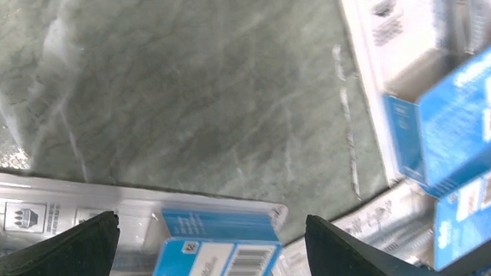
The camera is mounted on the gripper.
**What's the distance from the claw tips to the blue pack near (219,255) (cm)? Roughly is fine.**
3 cm

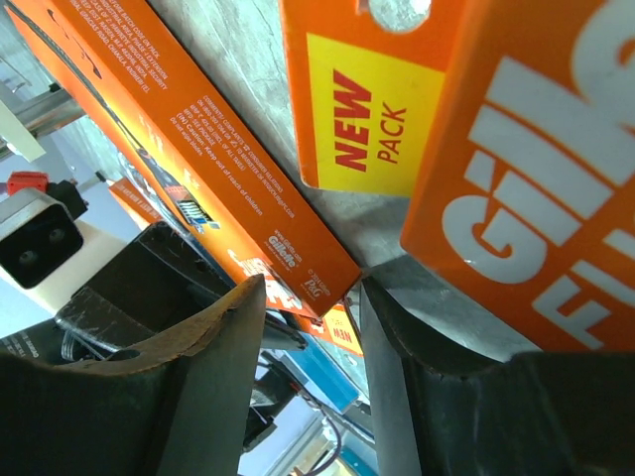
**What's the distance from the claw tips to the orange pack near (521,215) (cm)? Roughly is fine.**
11 cm

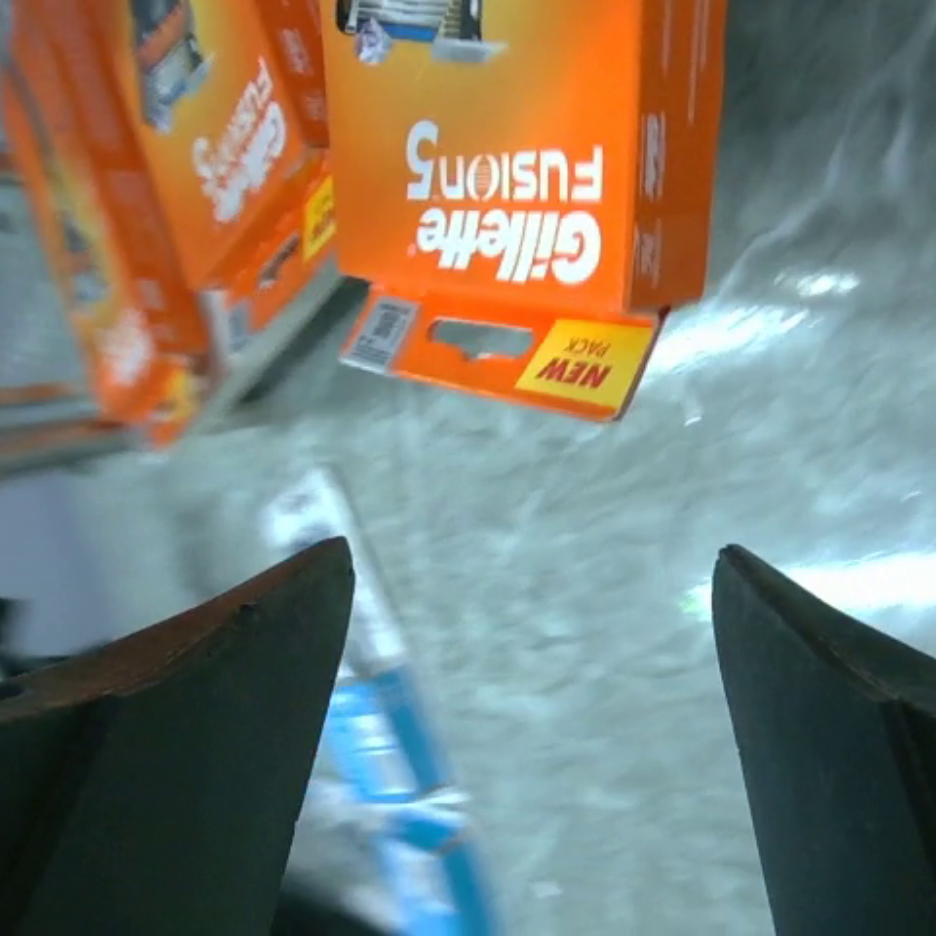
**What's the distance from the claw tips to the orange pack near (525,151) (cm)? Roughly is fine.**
8 cm

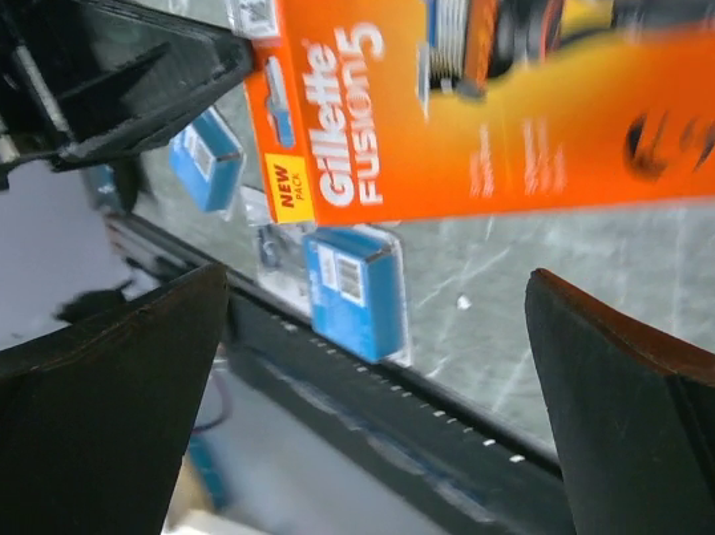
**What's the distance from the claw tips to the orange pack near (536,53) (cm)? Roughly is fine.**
9 cm

